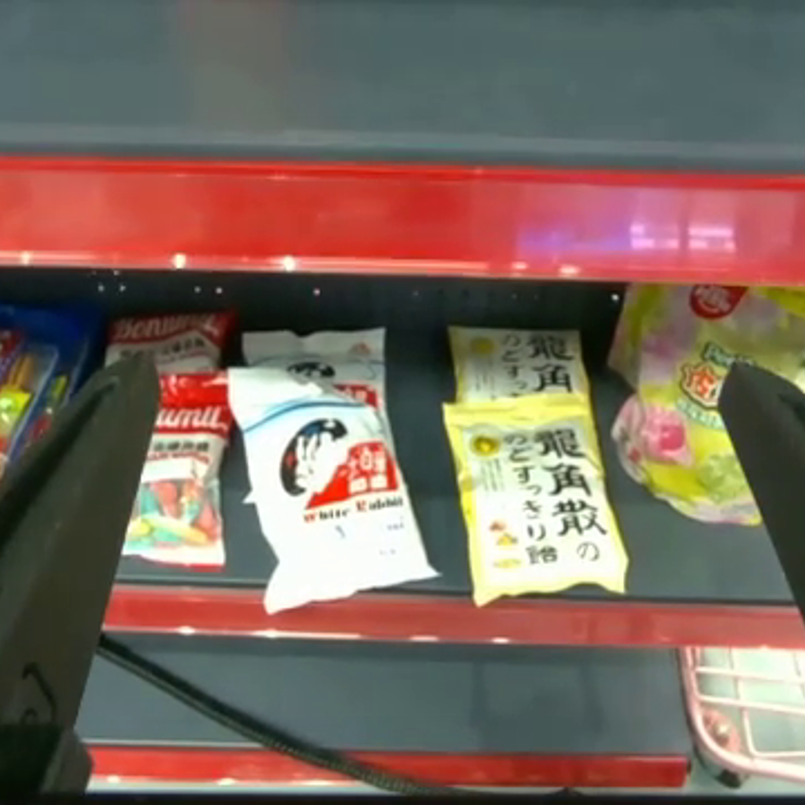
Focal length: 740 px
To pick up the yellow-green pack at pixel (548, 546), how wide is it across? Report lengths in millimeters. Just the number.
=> 102
